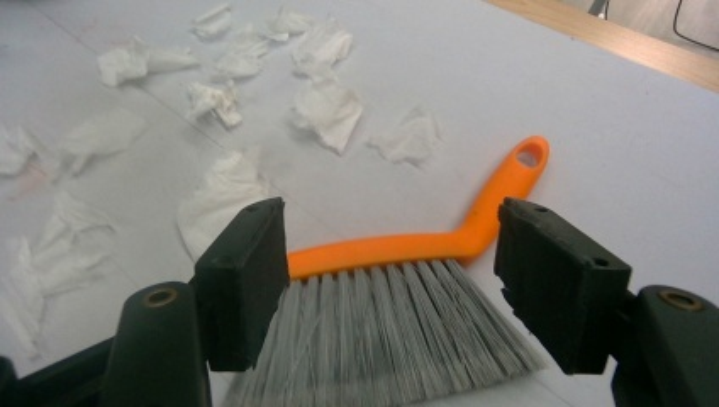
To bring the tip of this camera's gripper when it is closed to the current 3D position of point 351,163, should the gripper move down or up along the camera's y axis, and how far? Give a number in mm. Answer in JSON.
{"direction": "up", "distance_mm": 32}

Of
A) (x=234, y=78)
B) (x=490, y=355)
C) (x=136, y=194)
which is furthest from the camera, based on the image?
(x=234, y=78)

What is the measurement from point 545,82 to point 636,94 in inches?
2.94

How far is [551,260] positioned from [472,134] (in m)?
0.198

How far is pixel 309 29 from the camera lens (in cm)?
32.1

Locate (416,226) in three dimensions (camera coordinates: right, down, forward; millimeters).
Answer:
(34, 14, 218)

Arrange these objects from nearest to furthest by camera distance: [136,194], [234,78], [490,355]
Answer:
[490,355] → [136,194] → [234,78]

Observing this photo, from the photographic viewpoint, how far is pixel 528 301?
8.5 cm

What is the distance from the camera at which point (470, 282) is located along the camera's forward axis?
183mm

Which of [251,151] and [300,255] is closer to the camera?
[300,255]

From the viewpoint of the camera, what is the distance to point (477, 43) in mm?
324

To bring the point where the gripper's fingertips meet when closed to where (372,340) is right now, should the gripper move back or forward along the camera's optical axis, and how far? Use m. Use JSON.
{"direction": "forward", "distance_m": 0.055}

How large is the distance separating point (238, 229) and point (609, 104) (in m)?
0.316

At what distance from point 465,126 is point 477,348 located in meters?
0.158

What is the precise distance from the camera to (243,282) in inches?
2.75

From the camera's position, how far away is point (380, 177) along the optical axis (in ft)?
0.776

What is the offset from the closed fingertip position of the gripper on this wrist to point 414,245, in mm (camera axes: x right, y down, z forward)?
(20, 15, 77)

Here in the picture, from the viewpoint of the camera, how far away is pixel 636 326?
6.3 centimetres

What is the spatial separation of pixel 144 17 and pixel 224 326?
360mm

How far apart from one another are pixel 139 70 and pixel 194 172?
12.0 cm

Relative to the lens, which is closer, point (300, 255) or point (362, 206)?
point (300, 255)

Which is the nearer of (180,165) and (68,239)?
(68,239)

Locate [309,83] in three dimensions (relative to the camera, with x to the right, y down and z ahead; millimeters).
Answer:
(-38, -91, 282)

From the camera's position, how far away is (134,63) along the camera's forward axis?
290 mm

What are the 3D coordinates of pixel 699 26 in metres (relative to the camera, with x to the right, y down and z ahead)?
(1.304, -0.677, 1.409)

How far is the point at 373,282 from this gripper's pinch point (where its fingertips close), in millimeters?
77

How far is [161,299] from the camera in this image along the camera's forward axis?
6.7 cm
